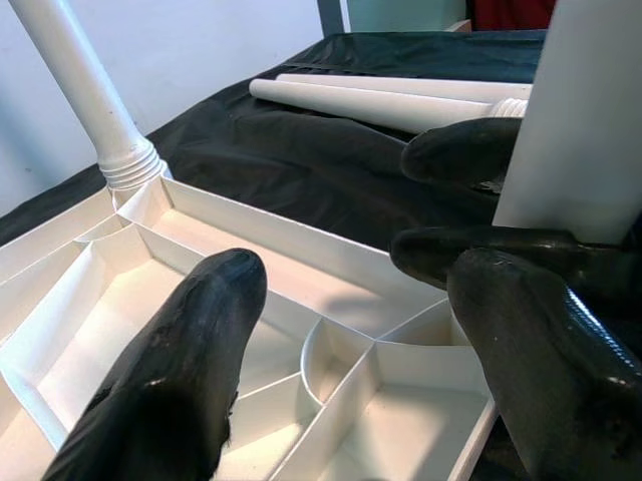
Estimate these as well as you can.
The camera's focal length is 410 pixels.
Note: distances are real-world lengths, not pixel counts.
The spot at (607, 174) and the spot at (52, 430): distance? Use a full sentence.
The straight-line distance between the spot at (607, 174) and the spot at (52, 430) is 23.2 centimetres.
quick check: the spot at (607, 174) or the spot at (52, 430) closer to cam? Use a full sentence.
Looking at the spot at (607, 174) and the spot at (52, 430), the camera sits closer to the spot at (607, 174).
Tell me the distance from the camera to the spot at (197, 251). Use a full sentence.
The photo places the spot at (197, 251) at a depth of 28.0 centimetres.
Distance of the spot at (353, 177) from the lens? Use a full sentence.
From the viewpoint of this photo, the spot at (353, 177) is 32.6 centimetres away.
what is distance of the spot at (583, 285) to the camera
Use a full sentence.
The spot at (583, 285) appears at a camera distance of 10.7 centimetres.
